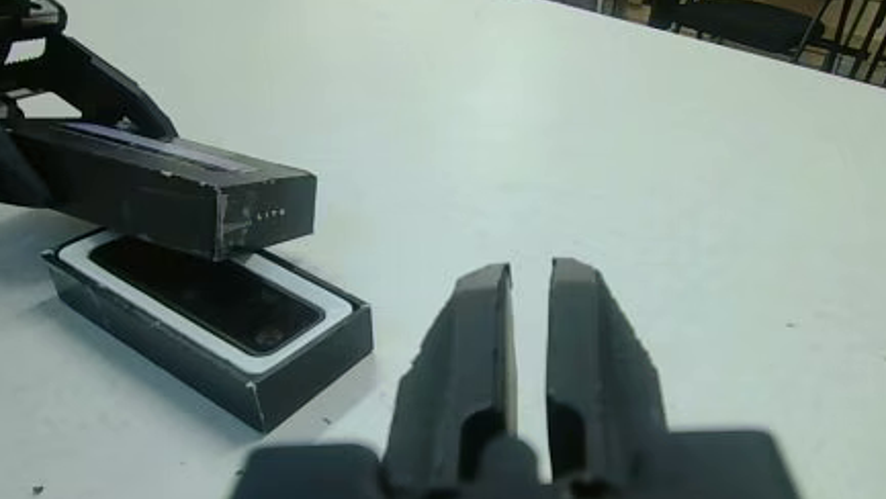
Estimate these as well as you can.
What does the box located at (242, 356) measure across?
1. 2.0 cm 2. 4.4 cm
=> 2
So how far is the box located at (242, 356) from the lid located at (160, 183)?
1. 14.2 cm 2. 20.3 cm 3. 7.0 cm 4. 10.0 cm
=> 3
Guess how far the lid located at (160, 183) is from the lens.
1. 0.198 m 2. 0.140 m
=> 1
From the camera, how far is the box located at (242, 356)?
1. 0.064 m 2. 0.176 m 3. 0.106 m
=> 2
